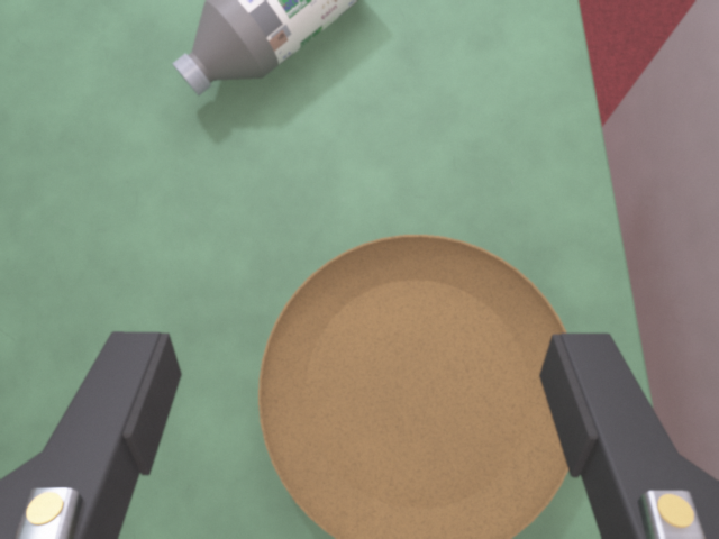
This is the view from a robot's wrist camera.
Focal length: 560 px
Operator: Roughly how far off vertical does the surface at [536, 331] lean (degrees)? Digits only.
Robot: 55
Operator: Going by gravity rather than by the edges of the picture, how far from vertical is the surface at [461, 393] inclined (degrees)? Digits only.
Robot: 90
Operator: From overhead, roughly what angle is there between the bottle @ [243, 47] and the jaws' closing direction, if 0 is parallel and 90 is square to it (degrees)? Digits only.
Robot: 40
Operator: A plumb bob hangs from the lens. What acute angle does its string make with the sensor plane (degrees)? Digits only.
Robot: 77
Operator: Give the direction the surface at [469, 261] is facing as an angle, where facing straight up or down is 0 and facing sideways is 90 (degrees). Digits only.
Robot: 41
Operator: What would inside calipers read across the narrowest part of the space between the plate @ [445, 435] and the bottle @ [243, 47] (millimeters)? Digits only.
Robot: 159
